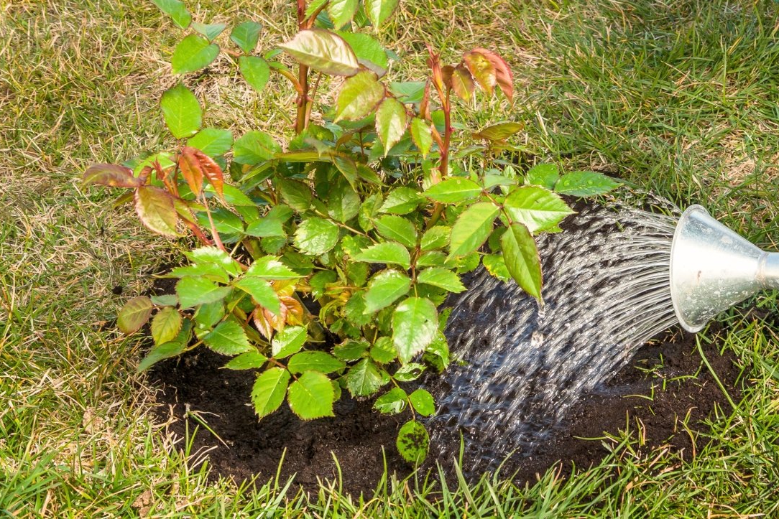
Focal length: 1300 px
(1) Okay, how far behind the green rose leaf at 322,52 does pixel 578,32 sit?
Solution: 58.8 cm
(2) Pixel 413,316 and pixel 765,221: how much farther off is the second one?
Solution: 33.1 cm
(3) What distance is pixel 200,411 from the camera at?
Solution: 114.7 cm
